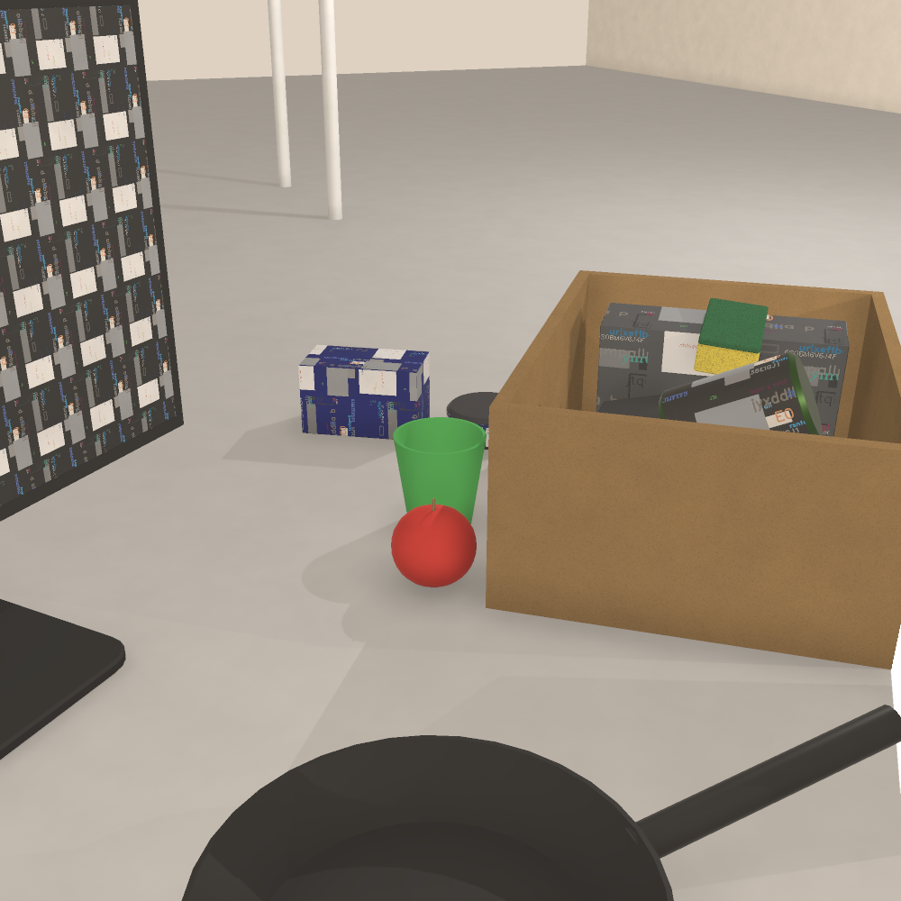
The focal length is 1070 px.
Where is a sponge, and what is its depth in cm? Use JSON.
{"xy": [730, 336], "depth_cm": 97.7}
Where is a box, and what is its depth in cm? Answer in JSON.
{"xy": [362, 390], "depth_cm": 112.5}
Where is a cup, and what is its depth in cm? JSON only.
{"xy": [440, 469], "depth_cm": 91.0}
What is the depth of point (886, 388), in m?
0.871
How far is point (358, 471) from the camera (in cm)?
107.0
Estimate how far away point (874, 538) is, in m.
0.733
